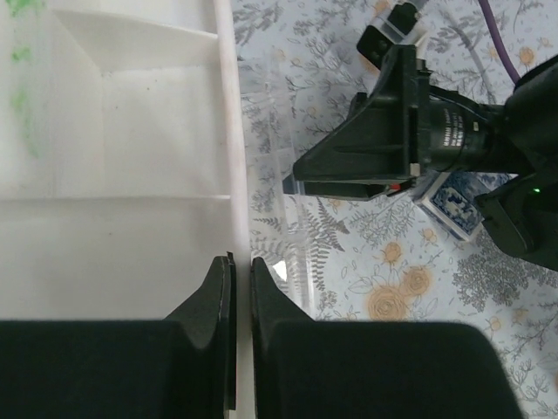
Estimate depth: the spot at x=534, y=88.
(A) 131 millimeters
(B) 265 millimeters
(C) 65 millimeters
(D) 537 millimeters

B

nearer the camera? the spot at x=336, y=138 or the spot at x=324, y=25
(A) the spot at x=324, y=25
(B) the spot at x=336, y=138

B

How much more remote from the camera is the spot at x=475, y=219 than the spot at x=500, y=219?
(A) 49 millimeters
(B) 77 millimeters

B

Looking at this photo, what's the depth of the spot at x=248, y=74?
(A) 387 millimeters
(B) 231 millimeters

A

